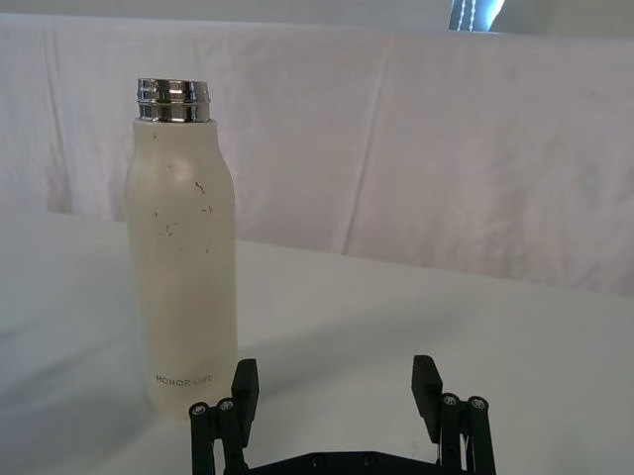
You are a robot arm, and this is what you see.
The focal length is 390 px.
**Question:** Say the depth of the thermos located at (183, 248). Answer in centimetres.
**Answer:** 22.5 centimetres.

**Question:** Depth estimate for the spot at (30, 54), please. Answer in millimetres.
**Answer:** 632 millimetres.

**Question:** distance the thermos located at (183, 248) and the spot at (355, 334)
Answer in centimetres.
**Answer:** 21.5 centimetres.

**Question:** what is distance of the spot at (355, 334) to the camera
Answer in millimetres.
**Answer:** 386 millimetres.

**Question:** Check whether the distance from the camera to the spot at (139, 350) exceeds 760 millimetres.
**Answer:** No.

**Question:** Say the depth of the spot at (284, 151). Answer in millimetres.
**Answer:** 588 millimetres.

